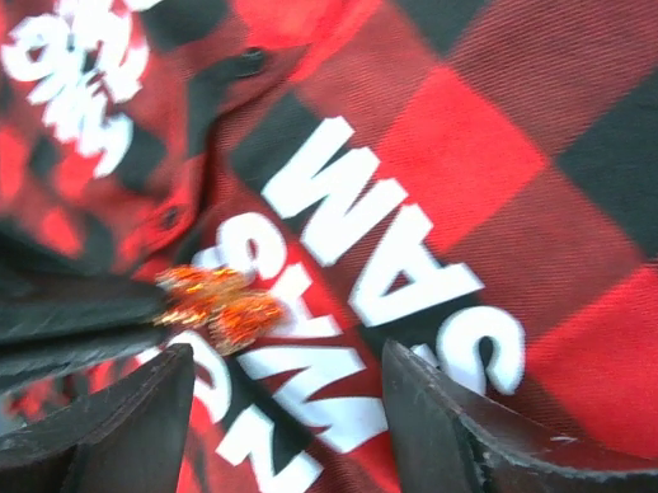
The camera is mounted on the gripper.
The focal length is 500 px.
Query: Is it true that the part of the bunched-up red-and-black checked flannel shirt at 442,164 is anywhere but the right half of the image?
[A] no [B] yes
Result: [A] no
Query: When adding a border on one side to centre the brooch at 214,300, which side is left without a border, left or right?
[A] left [B] right
Result: [B] right
